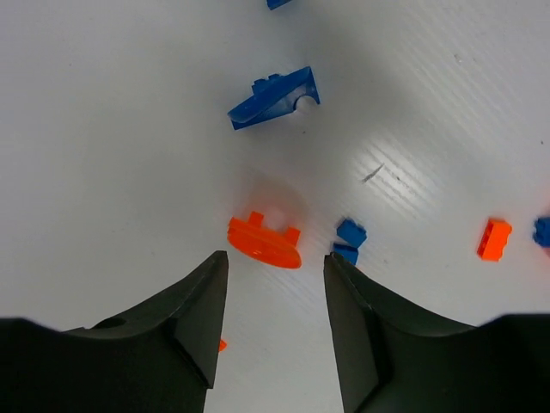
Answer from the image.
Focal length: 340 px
**Question:** Would you say point (209, 274) lies more than 6cm from where the camera is? Reply YES or NO.
**Answer:** YES

**Question:** Could you estimate how far point (161, 54) is from the camera in centimeters? Round it.
**Answer:** 19cm

**Question:** From the camera, how far is point (172, 172) in centimeters? Round it.
**Answer:** 21cm

**Question:** Does the camera see point (163, 137) from a shorter distance than point (448, 23)? Reply YES or NO.
**Answer:** NO

**Question:** Estimate how far from the lens point (271, 308) is. In centimeters, please. Round it.
**Answer:** 24cm

